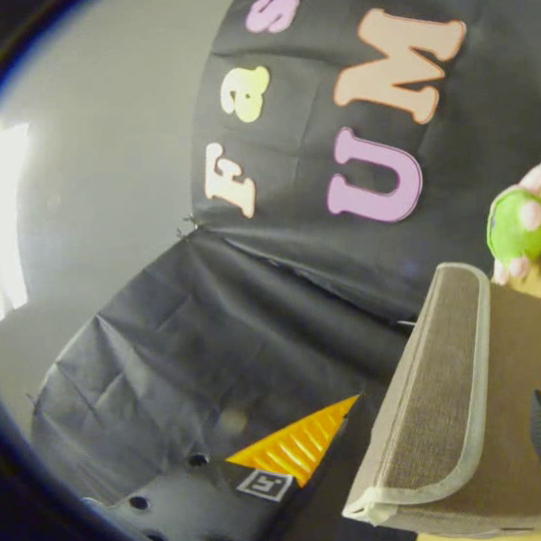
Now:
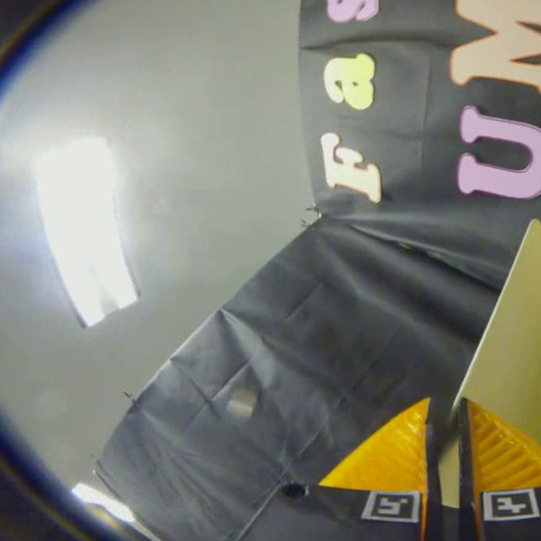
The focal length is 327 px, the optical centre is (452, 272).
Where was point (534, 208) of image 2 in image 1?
[399, 231]
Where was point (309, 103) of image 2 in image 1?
[203, 110]
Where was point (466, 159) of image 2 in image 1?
[337, 179]
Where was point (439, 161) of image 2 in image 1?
[311, 179]
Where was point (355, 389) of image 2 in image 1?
[223, 402]
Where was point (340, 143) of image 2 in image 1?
[223, 154]
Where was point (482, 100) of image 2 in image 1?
[359, 122]
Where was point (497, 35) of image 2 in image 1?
[387, 59]
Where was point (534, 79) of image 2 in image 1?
[410, 105]
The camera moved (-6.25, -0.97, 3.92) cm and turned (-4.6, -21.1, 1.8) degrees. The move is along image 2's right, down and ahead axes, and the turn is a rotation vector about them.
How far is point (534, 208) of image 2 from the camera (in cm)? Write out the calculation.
Same point in image 1: (399, 231)
Lens distortion: too large to triangulate
Estimated depth ≈ 99.2 cm
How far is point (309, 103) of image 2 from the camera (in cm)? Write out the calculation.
Same point in image 1: (203, 110)
Lens distortion: too large to triangulate
Estimated depth ≈ 107.1 cm
